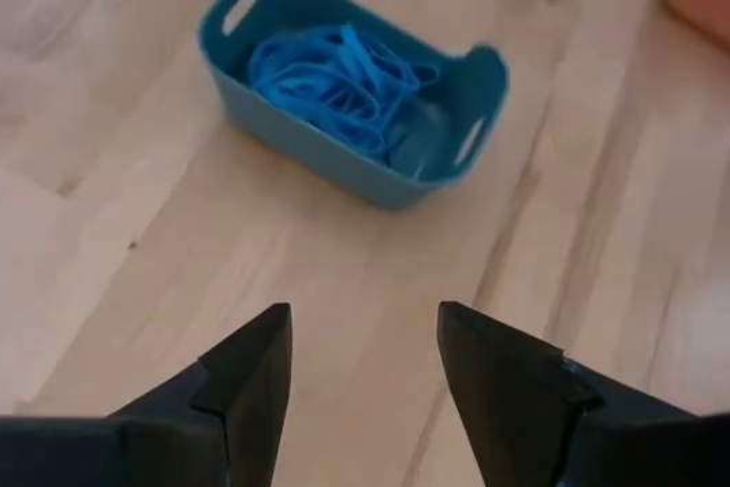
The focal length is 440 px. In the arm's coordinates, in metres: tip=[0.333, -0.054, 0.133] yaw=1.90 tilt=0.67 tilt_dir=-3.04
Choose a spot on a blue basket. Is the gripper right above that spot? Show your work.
Blue basket: at (353, 101)
Spot straight below the gripper: (295, 361)
Error right in the picture ≈ 0.028 m
Error up in the picture ≈ 0.147 m
Picture right, in the arm's axes = (cos(yaw), sin(yaw)) = (cos(1.90), sin(1.90)) = (-0.323, 0.946)
Picture up, in the arm's axes = (-sin(yaw), cos(yaw)) = (-0.946, -0.323)
Move = error right × picture right + error up × picture up = 0.028 × (-0.323, 0.946) + 0.147 × (-0.946, -0.323) = (-0.148, -0.021) m
Goal = tip + move = (0.333, -0.054) + (-0.148, -0.021) = (0.185, -0.075) m
Distance to move = √((-0.148)² + (-0.021)²) = 0.149 m
Lined up (within 0.02 m)? 0.149 ≥ 0.02, so no
